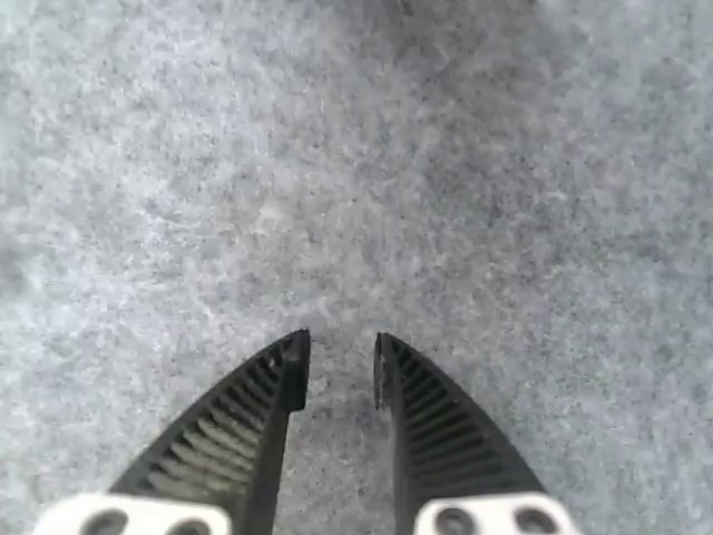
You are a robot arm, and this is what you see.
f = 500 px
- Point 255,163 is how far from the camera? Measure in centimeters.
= 13.8
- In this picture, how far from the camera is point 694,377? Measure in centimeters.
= 14.9
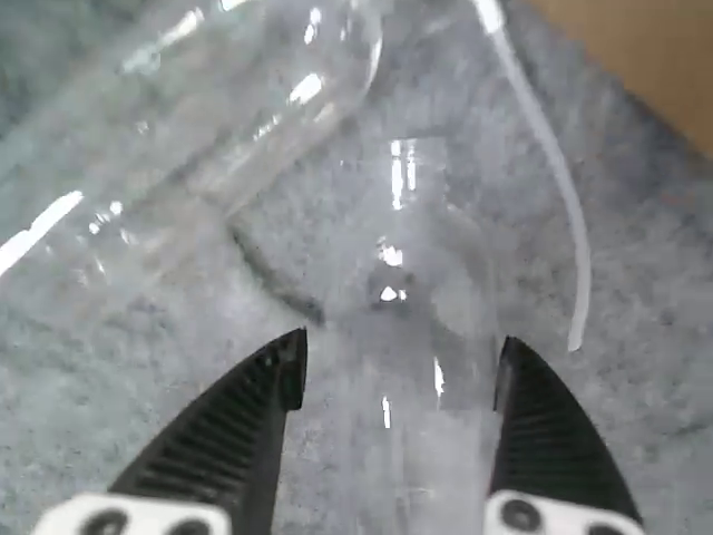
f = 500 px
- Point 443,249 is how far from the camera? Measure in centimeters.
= 14.2
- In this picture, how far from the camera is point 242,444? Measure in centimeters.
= 9.3
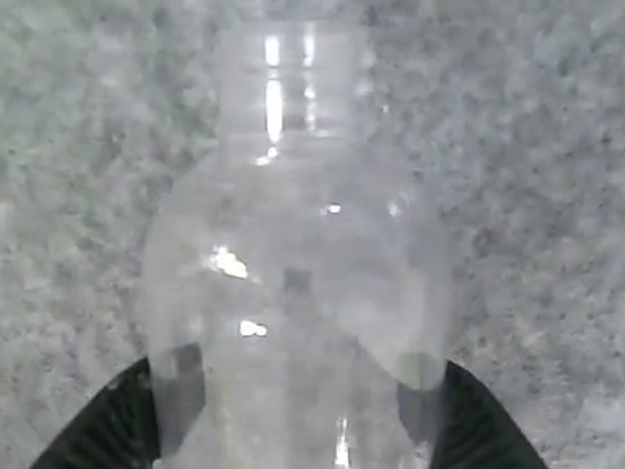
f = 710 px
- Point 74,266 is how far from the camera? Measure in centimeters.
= 13.5
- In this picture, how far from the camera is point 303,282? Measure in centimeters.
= 12.1
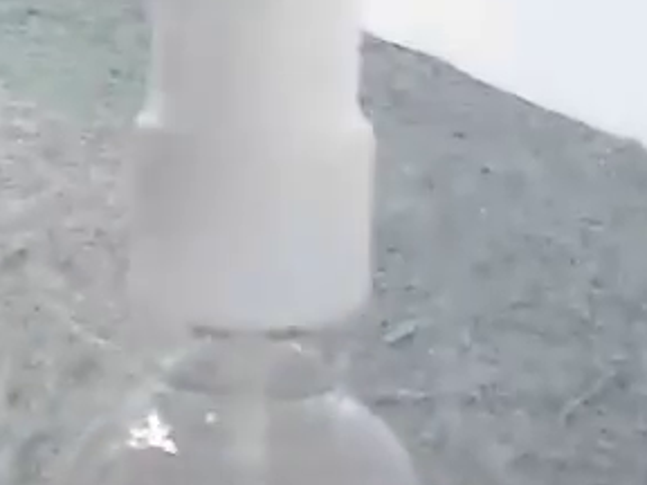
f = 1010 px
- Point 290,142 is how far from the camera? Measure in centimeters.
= 9.6
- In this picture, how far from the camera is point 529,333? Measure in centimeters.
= 32.9
